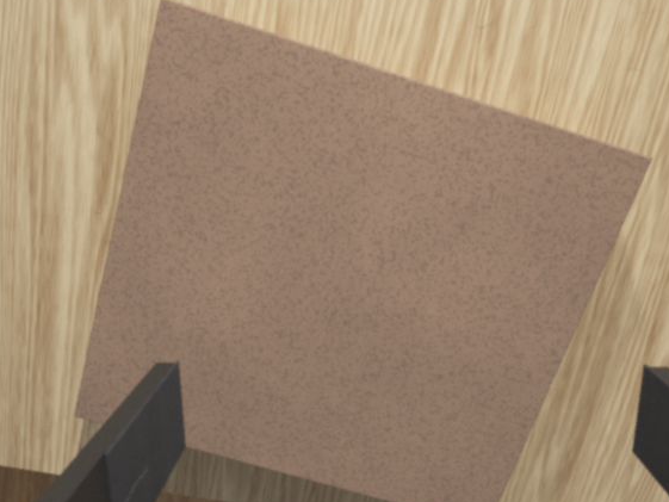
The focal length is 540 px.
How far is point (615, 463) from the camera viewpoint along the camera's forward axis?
26.4cm

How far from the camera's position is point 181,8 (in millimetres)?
180

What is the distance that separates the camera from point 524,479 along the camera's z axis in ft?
0.880

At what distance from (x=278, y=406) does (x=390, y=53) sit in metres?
0.151

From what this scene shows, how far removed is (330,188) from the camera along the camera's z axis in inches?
7.60

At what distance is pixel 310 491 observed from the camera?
10.76 inches

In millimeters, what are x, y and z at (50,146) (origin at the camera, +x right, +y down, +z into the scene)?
(-122, -45, 234)

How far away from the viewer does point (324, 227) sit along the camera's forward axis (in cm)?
19.7

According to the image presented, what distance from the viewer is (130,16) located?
0.721ft

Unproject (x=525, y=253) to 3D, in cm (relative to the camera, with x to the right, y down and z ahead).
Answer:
(7.1, 0.1, 19.7)

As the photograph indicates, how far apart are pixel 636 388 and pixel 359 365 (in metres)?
0.144

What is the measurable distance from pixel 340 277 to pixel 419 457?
84mm

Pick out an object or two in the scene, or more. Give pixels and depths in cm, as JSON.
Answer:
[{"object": "box", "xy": [347, 264], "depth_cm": 20.0}]

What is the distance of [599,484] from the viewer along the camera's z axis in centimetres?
26.8
